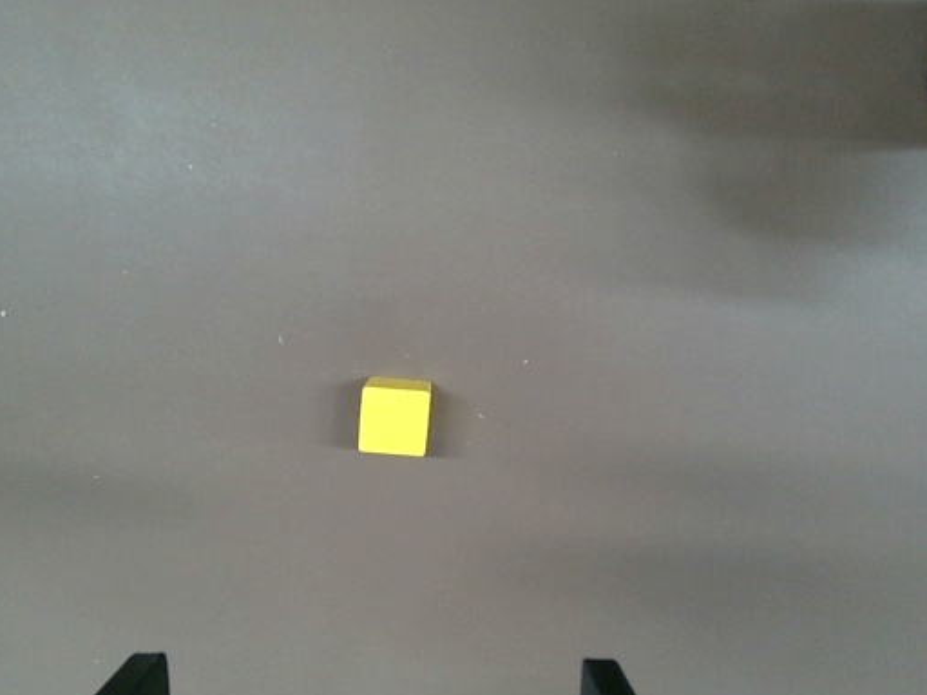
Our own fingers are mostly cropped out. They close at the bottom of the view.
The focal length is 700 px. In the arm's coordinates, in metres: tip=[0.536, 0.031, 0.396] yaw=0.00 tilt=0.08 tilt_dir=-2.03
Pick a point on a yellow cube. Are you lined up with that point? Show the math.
Yellow cube: pixel (393, 404)
Spot straight below the gripper: (425, 413)
Gap right in the picture ~ -0.023 m
Gap up in the picture ~ 0.006 m
Picture right, in the arm's axes = (cos(yaw), sin(yaw)) = (cos(0.00), sin(0.00)) = (1.000, 0.000)
Picture up, in the arm's axes = (-sin(yaw), cos(yaw)) = (0.000, 1.000)
Move = gap right * picture right + gap up * picture up = -0.023 * (1.000, 0.000) + 0.006 * (0.000, 1.000) = (-0.023, 0.006) m
New position = tip + move = (0.536, 0.031) + (-0.023, 0.006) = (0.513, 0.037) m
Distance to move = sqrt((-0.023)**2 + 0.006**2) = 0.024 m
Lined up (within 0.02 m)? 0.024 >= 0.02, so no
